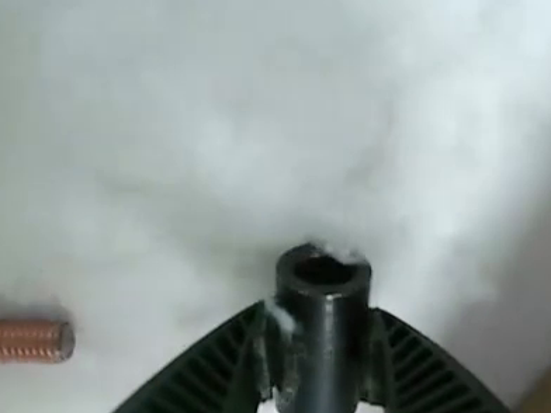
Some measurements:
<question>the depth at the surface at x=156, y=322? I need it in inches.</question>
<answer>Roughly 4.7 in.</answer>
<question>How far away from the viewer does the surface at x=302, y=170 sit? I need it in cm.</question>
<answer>Somewhere near 9.7 cm.</answer>
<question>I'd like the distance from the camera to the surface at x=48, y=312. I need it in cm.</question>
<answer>The camera is 12.2 cm from the surface at x=48, y=312.</answer>
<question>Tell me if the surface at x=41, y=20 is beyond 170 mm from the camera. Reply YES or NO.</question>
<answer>NO.</answer>
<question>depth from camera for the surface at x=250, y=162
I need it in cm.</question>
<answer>It's 9.8 cm away.</answer>
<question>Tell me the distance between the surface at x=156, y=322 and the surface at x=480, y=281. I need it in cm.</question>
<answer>I get 5.9 cm.</answer>
